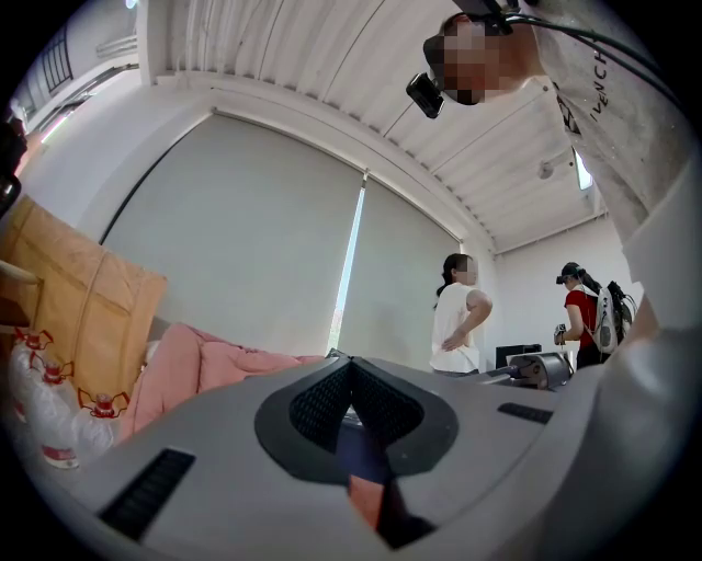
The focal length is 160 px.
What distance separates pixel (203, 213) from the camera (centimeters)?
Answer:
approx. 76 centimeters
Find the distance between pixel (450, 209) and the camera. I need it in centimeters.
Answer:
approx. 181 centimeters
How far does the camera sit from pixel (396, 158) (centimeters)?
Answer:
approx. 142 centimeters
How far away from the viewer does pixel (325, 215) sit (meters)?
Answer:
approx. 1.15 meters
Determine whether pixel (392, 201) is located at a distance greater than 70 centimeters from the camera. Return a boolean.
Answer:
true
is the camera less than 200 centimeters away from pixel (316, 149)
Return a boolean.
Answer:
true
